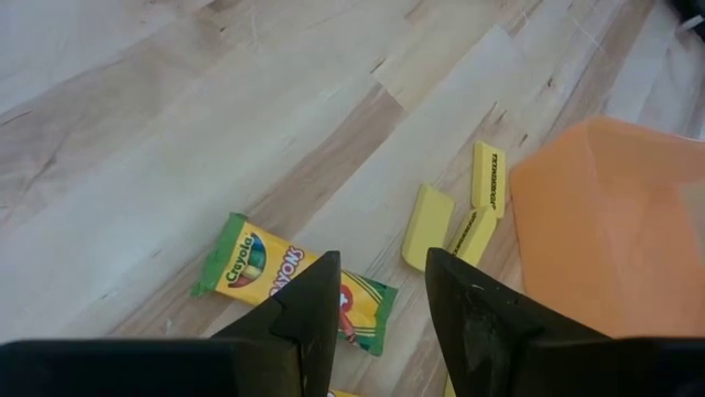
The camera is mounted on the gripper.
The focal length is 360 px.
<question>Now determine: the orange tray seen at [617, 222] or the spot at [349, 39], which is farther from the camera?</question>
<answer>The orange tray seen at [617, 222]</answer>
<question>Find the depth of the spot at [196, 185]. Report lengths in centimeters. Round it. Spell it out.</question>
<answer>Eighteen centimetres</answer>
<question>What is the depth value of the yellow-and-green crayon packet seen at [266, 265]? Report lengths in centimeters. Round it. Spell it out.</question>
<answer>Seventeen centimetres</answer>
<question>Say the depth of the spot at [345, 201]. Report lengths in centimeters. Round it. Spell it out.</question>
<answer>Twenty-one centimetres</answer>
<question>Along the viewing direction, how far away is the spot at [249, 321]? Report lengths in centimeters. Round it. Spell it out.</question>
<answer>Six centimetres</answer>
